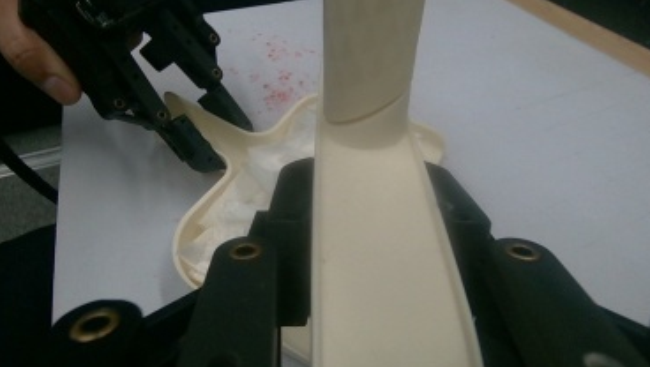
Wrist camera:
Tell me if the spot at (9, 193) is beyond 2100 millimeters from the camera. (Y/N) N.
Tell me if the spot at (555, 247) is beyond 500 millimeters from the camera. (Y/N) N.
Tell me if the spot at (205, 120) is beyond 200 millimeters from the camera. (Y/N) Y.
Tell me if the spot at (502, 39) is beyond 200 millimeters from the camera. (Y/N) Y.
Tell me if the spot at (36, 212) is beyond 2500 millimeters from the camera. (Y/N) N.
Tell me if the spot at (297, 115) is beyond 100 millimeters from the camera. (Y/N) Y.
